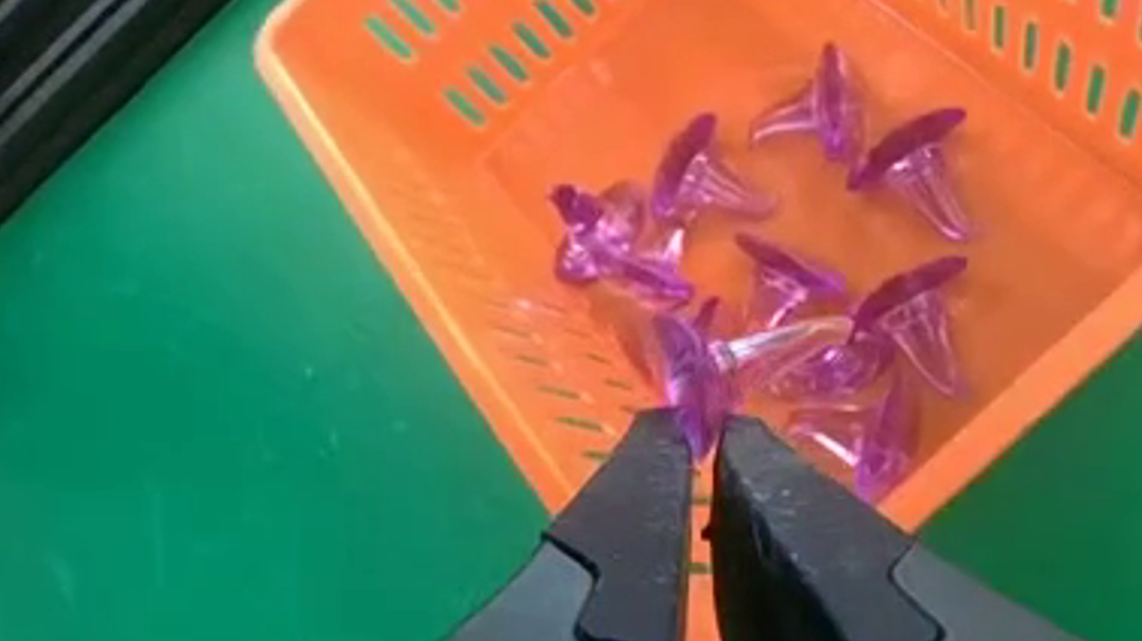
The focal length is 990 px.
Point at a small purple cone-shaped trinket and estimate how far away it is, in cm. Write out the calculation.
Position in the image: (907, 167)
Endpoints: (850, 181), (946, 175)
Size in the image = √((946 - 850)² + (181 - 175)²) = 96 px
True size ≈ 1.7 cm
Distance = focal length × true size / size in the image = 990 × 1.7 / 96 = 17.5 cm
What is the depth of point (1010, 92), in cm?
17.7
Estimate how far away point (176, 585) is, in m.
0.233
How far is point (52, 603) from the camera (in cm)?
24.8
